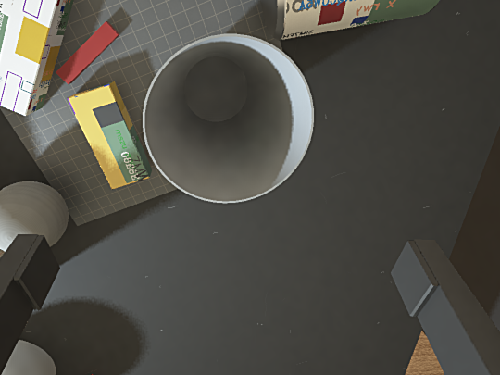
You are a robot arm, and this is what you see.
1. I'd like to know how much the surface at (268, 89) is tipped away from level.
82°
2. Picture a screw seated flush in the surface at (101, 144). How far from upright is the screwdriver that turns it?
0°
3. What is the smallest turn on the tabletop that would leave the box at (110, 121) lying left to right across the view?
75°
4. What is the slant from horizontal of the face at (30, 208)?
51°
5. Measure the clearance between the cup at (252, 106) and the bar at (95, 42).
0.062 m
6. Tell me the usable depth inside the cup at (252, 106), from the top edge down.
0.127 m
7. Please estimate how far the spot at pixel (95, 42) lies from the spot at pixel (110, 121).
0.065 m
